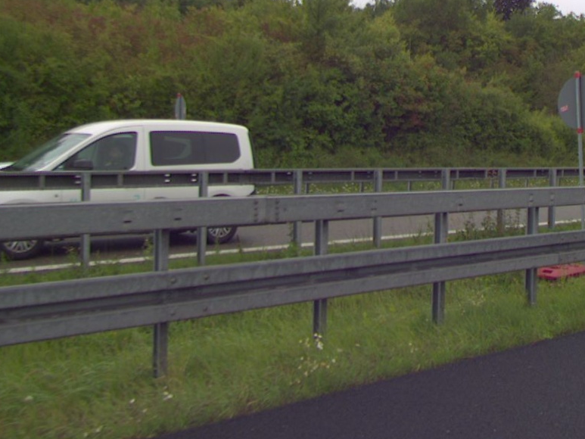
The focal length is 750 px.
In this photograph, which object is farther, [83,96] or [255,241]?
[83,96]

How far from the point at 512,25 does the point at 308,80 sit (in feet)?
173

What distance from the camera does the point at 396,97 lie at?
28.3 meters

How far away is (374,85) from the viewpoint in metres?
27.4

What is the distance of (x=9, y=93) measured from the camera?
2080 cm

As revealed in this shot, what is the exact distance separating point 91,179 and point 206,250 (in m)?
2.53

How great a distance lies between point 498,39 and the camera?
222 feet

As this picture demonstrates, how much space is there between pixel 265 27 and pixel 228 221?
78.2 feet

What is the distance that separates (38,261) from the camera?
31.5 feet

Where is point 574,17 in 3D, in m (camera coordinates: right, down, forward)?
(29.16, -19.99, 73.49)

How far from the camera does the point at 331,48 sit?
26.4 m

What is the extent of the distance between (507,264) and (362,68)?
21269 mm

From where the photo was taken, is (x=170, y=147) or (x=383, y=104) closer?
(x=170, y=147)

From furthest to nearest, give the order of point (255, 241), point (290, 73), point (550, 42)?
point (550, 42)
point (290, 73)
point (255, 241)

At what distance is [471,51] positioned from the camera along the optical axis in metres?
66.3

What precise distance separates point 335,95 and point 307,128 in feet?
4.83

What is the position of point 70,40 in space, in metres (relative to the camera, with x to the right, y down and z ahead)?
(-7.04, -5.53, 24.63)

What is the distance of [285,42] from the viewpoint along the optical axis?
25637 millimetres

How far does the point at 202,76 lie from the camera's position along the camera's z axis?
24181mm

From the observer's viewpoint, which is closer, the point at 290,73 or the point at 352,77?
the point at 290,73

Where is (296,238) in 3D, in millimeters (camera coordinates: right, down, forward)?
(71, 221, 9542)

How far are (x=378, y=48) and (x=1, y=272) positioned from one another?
2311 cm

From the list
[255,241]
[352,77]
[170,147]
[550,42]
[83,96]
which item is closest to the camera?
[170,147]
